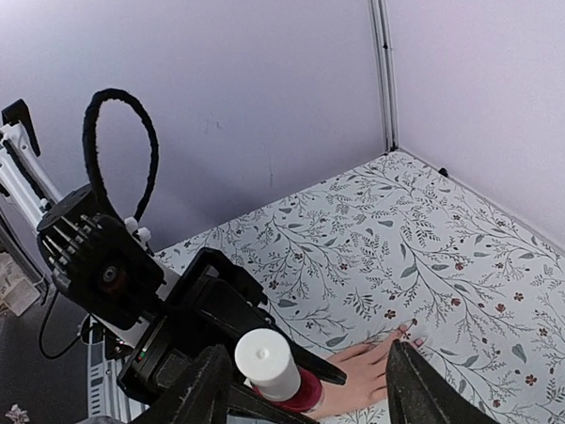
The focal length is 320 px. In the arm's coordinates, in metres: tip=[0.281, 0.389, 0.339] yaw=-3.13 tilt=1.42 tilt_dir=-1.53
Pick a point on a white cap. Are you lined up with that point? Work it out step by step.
White cap: at (261, 353)
Where the gripper would land if lowered vertically: (320, 392)
Offset right in the picture ~ -0.008 m
Offset up in the picture ~ -0.007 m, ignoring height (the point only appears above the landing spot because of the viewpoint)
Picture right, in the arm's axes = (cos(yaw), sin(yaw)) = (cos(-3.13), sin(-3.13)) = (-1.000, -0.012)
Picture up, in the arm's axes = (-sin(yaw), cos(yaw)) = (0.012, -1.000)
Move = offset right * picture right + offset up * picture up = -0.008 * (-1.000, -0.012) + (-0.007) * (0.012, -1.000) = (0.008, 0.007) m
Goal = tip + move = (0.281, 0.389) + (0.008, 0.007) = (0.289, 0.396) m
Length of the move = sqrt(0.008**2 + 0.007**2) = 0.011 m
Lined up (within 0.02 m)? 0.011 < 0.02, so yes
